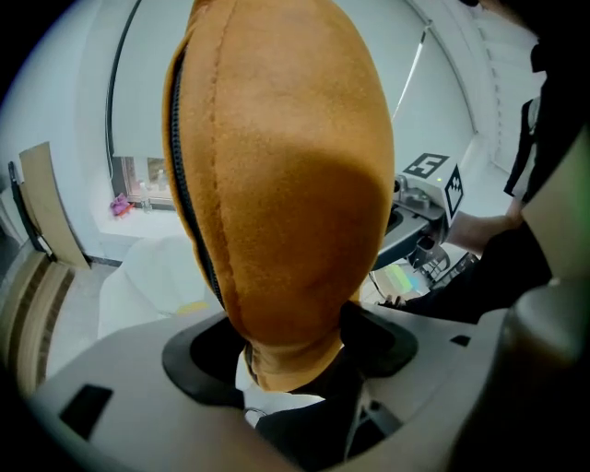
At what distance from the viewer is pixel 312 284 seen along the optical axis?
6.5cm

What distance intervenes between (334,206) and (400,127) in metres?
1.27

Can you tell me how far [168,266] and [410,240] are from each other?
34.92 inches

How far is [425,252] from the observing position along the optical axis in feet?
0.52

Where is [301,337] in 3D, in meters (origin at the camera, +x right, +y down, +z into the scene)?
(0.004, 0.060, 0.070)

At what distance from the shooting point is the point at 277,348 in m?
0.07

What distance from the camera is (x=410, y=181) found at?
0.14m

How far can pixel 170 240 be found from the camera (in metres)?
0.57

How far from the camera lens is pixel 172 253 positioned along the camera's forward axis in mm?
572

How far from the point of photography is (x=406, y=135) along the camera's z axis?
2.514ft

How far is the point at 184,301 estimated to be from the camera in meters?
0.60

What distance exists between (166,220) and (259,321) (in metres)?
1.11

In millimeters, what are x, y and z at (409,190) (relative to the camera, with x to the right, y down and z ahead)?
(146, -58, 144)

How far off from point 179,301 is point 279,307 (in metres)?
0.87

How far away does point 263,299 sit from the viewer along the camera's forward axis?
62 millimetres

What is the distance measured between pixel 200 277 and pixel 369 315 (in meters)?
0.85

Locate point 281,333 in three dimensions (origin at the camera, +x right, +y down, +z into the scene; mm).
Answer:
(-8, 55, 68)

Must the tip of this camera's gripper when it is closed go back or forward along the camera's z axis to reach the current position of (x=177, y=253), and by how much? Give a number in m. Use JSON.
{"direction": "forward", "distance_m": 0.479}

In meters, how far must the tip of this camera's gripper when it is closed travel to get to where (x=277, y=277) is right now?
0.06

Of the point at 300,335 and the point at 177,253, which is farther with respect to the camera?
the point at 177,253

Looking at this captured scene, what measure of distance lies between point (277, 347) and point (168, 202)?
48.78 inches

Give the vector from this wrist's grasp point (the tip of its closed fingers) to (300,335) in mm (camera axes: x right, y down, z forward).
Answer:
(-5, 4, -40)
